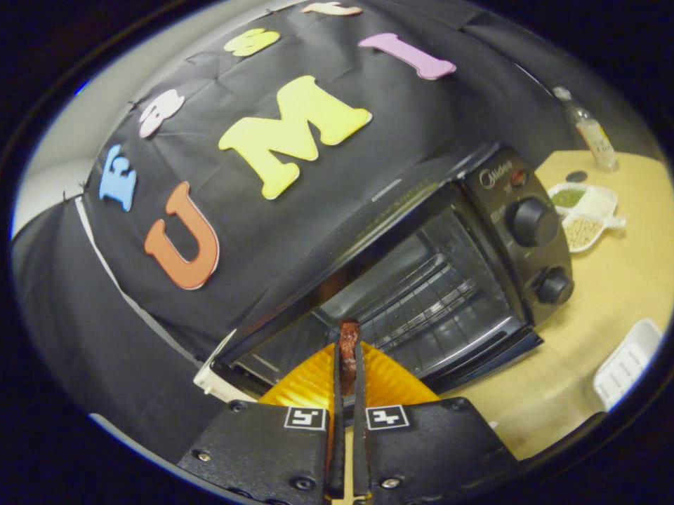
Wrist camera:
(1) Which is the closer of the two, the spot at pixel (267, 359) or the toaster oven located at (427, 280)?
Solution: The spot at pixel (267, 359) is nearer the lens.
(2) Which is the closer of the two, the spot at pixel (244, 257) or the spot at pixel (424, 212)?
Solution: The spot at pixel (424, 212) is nearer the lens.
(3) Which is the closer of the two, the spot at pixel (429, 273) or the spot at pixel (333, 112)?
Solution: The spot at pixel (429, 273) is nearer the lens.
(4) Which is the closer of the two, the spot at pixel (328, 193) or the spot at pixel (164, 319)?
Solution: The spot at pixel (328, 193) is nearer the lens.
